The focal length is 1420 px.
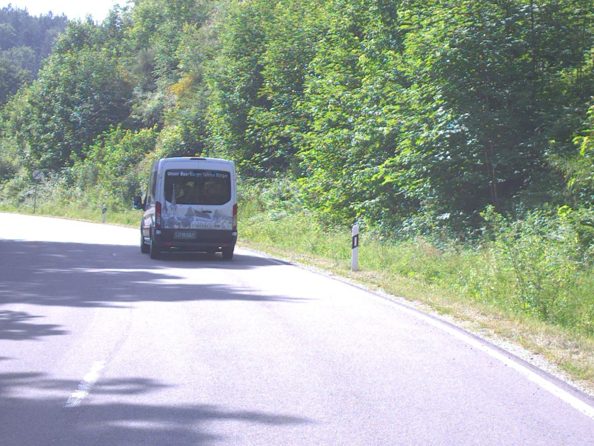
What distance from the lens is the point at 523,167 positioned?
3363 cm

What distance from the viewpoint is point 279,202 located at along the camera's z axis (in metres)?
58.2

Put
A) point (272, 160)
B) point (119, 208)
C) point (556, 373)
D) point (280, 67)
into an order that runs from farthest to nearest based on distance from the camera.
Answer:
point (119, 208) → point (272, 160) → point (280, 67) → point (556, 373)

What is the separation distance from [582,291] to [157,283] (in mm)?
7681

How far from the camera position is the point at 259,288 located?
943 inches

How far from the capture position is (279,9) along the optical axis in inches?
2668

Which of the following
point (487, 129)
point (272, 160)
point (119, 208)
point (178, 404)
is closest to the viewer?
point (178, 404)

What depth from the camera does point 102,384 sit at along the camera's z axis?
465 inches

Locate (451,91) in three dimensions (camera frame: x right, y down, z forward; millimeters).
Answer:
(3398, -2865, 31220)

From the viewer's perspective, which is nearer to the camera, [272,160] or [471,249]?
[471,249]

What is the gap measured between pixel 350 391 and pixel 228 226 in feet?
71.5

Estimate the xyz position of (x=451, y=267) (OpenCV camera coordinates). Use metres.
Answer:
(3.16, 0.91, 29.10)

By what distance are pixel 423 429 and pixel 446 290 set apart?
45.7 ft

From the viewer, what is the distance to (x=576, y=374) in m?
12.6

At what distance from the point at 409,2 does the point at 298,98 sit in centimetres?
1984

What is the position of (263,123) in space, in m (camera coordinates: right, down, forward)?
(-1.44, -4.23, 61.03)

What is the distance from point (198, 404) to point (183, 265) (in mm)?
20523

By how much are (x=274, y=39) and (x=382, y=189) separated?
2647cm

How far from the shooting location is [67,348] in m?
14.7

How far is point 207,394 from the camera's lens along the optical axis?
11.2m

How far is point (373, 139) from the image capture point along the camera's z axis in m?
39.7

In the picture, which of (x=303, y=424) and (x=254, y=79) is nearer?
(x=303, y=424)

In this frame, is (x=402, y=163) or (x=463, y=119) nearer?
(x=463, y=119)
